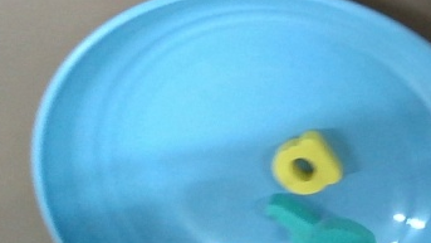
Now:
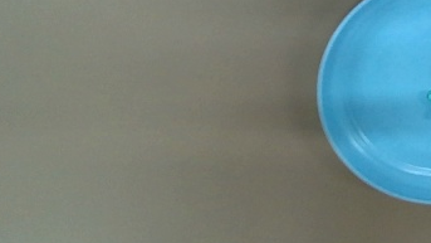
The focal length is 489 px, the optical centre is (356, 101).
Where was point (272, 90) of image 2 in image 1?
[15, 236]
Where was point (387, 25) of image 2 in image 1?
[142, 105]
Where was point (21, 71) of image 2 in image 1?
out of view
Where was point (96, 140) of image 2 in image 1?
out of view
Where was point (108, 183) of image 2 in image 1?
out of view
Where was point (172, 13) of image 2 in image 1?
out of view
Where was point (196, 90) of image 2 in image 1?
out of view
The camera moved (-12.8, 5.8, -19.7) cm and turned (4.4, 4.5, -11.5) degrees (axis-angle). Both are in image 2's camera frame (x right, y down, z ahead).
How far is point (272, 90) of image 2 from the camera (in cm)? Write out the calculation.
Same point in image 1: (15, 236)
Lens distortion: too large to triangulate
Depth by eye: about 42.1 cm
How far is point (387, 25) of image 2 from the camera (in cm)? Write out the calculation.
Same point in image 1: (142, 105)
Lens distortion: small
With the camera's turn undone = (142, 105) rotated by (-4.4, -4.5, 11.5) degrees = (95, 95)
Parallax in x = 95 - 387 = -292 px
Pixels from centre = 95 - 356 = -261 px
Depth = (focal length * move right - pixels from centre * move ahead) / parallax = (489 * (-12.8) - (-261) * (-19.7)) / (-292) = (-6259.2 - 5141.7) / (-292) = -11400.9 / (-292) = 39.0 cm
